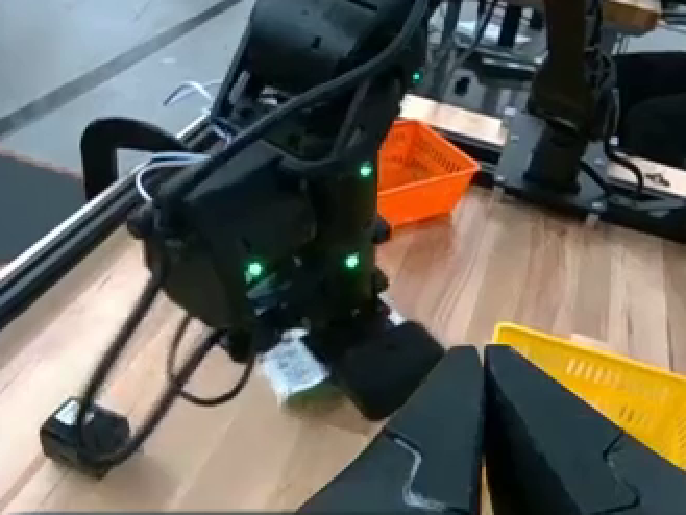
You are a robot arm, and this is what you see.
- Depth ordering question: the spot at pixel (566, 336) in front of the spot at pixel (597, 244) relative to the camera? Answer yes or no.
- yes
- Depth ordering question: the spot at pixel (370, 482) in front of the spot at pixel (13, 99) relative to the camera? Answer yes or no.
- yes
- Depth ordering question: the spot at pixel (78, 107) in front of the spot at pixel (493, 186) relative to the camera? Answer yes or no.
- no
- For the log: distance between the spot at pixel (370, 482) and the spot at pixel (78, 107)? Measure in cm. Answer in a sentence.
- The direct distance between the spot at pixel (370, 482) and the spot at pixel (78, 107) works out to 268.3 centimetres.
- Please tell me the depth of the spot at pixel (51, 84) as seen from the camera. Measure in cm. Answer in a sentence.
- Along the camera's viewing axis, the spot at pixel (51, 84) is 262.7 centimetres out.
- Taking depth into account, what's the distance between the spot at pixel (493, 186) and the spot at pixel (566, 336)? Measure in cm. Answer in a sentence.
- The direct distance between the spot at pixel (493, 186) and the spot at pixel (566, 336) works out to 24.2 centimetres.
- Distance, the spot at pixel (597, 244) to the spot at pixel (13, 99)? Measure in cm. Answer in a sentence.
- Taking depth into account, the spot at pixel (597, 244) and the spot at pixel (13, 99) are 234.2 centimetres apart.
